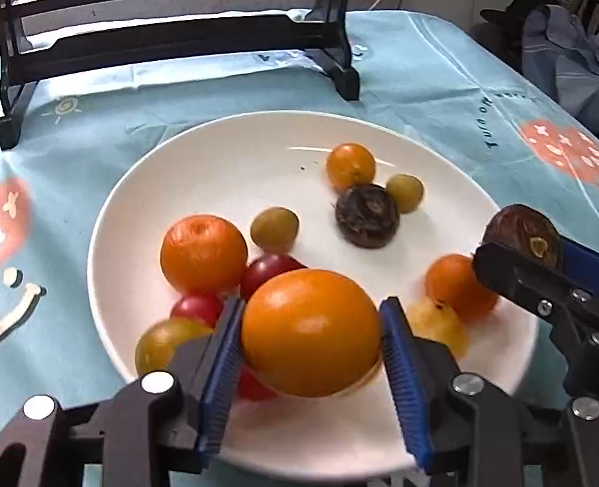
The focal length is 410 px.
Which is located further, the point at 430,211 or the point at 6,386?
the point at 430,211

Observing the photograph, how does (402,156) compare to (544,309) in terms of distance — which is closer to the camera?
(544,309)

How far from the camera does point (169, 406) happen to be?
0.074 meters

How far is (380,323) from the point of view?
110 mm

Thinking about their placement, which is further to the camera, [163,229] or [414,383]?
[163,229]

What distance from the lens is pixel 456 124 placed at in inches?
14.59

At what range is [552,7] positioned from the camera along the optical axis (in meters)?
0.831

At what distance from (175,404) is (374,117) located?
355mm

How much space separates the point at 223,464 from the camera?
0.539ft

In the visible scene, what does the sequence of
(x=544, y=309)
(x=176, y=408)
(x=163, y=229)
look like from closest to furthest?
(x=176, y=408) → (x=544, y=309) → (x=163, y=229)

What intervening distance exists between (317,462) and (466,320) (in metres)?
0.109

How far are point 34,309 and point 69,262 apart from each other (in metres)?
0.038

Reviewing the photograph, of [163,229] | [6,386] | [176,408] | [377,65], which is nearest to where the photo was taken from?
[176,408]

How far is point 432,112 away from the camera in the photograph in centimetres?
38.2

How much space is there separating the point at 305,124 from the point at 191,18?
17.9 centimetres

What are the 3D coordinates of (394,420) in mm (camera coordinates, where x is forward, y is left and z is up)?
(183, -45, -88)

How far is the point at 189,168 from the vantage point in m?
0.265

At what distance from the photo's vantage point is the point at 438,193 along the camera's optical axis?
0.287 metres

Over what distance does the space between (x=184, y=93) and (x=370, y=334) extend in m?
0.328

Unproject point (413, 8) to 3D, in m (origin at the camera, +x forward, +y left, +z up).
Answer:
(1.022, -0.337, 0.687)

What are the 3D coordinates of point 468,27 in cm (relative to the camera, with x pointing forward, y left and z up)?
(113.4, -56.6, 70.9)

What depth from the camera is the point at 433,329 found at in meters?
0.185

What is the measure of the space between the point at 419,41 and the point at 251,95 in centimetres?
30.3
